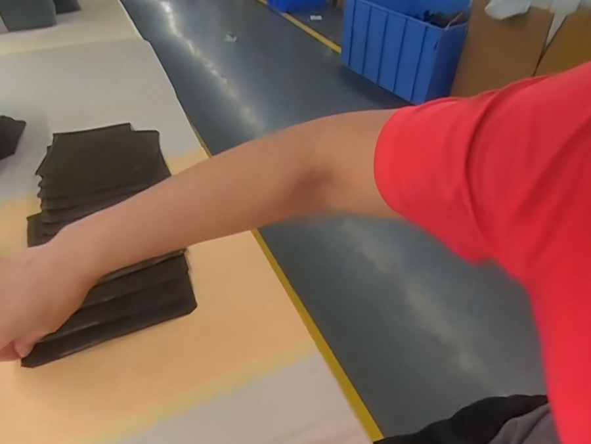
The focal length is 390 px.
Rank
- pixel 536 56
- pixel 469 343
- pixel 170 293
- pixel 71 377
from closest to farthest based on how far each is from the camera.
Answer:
1. pixel 71 377
2. pixel 170 293
3. pixel 469 343
4. pixel 536 56

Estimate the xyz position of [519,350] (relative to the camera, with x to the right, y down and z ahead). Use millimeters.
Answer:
(709, 406, 1228)

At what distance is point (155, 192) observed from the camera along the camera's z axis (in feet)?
1.053

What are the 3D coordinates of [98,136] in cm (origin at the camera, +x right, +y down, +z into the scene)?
(-32.5, -14.1, 64.2)

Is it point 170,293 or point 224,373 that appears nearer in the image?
point 224,373

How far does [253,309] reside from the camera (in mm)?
421

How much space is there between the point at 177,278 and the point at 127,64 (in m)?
0.530

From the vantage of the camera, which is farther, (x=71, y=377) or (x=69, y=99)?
(x=69, y=99)

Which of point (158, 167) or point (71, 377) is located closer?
point (71, 377)

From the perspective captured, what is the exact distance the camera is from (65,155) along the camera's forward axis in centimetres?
59.8

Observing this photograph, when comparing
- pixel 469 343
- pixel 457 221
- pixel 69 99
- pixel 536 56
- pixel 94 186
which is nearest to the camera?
pixel 457 221

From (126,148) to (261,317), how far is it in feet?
1.242

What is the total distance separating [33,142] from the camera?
2.085 ft

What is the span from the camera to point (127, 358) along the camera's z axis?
376mm

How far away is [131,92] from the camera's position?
722mm

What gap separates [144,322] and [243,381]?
12.3 centimetres

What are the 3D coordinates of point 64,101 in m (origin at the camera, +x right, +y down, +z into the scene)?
(-0.418, -0.218, 0.704)

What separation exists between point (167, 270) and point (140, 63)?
533 mm

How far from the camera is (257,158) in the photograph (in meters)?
0.323

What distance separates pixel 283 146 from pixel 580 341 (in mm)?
238

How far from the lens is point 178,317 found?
0.410m

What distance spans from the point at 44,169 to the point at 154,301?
0.315 m

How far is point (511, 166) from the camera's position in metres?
0.218
